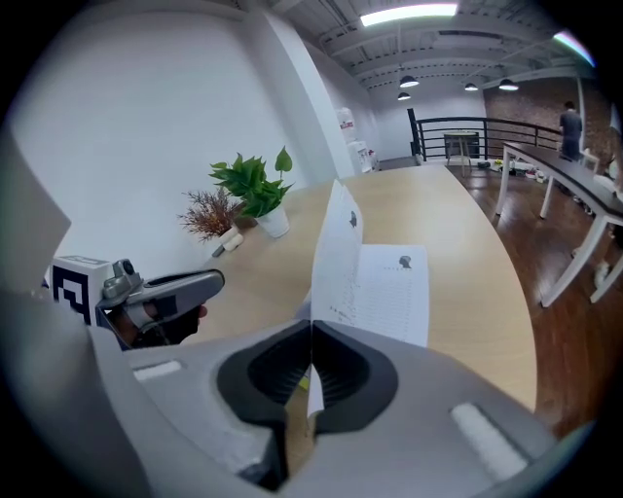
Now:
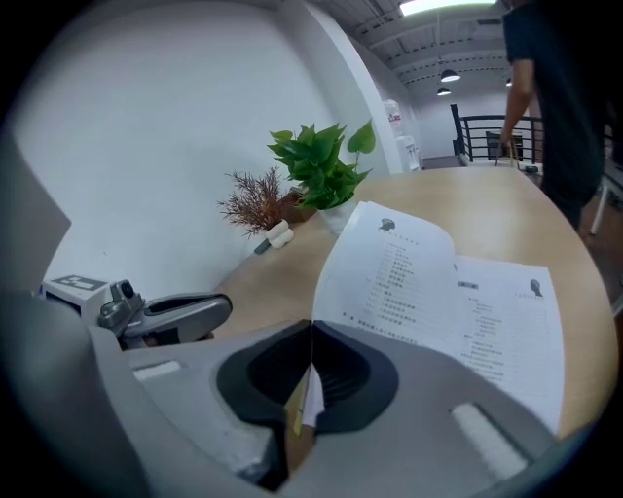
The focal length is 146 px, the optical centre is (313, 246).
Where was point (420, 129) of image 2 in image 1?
[378, 133]
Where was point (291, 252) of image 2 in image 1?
[243, 253]
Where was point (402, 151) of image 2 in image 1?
[354, 155]
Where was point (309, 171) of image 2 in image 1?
[241, 190]
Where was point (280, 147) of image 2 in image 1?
[217, 175]
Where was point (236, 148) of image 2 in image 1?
[192, 165]
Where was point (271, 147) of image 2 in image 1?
[211, 175]
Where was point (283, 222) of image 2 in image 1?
[233, 228]
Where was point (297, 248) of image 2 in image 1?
[247, 249]
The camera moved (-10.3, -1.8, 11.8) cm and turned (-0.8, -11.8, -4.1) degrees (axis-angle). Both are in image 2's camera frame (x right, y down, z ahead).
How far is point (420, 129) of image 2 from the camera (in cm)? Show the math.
Match in image 1: (378, 133)
Lens distortion: too large to triangulate
Estimated depth ≈ 295.2 cm
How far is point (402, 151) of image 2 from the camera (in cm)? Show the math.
Match in image 1: (354, 155)
Lens distortion: too large to triangulate
Estimated depth ≈ 132.6 cm
